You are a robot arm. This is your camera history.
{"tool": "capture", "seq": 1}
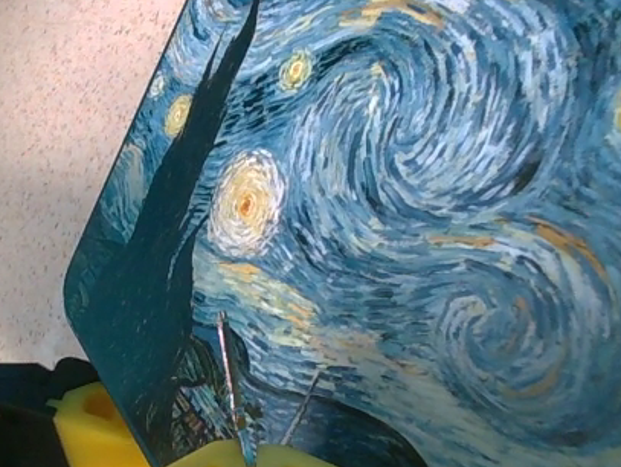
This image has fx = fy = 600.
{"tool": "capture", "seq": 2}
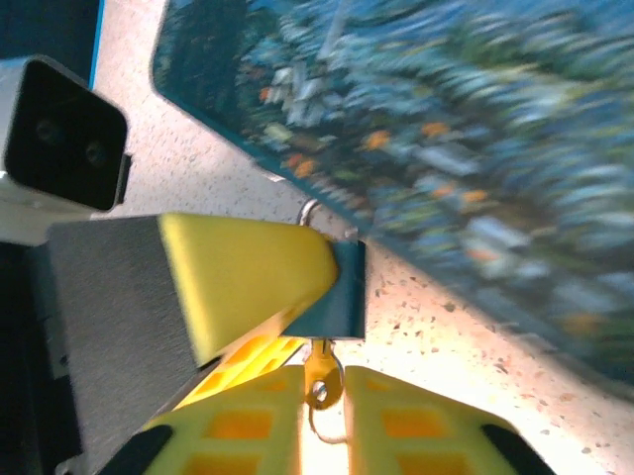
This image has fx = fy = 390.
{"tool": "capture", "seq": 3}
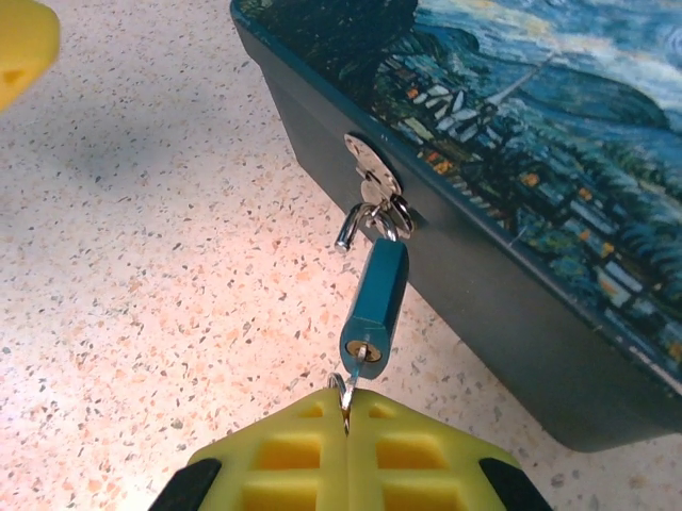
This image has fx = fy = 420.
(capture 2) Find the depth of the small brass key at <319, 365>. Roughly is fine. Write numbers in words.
four inches
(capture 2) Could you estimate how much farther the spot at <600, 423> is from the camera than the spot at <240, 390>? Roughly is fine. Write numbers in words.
one inch
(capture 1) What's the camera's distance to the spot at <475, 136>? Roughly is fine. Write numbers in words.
four inches
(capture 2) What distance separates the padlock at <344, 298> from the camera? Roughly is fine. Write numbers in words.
four inches
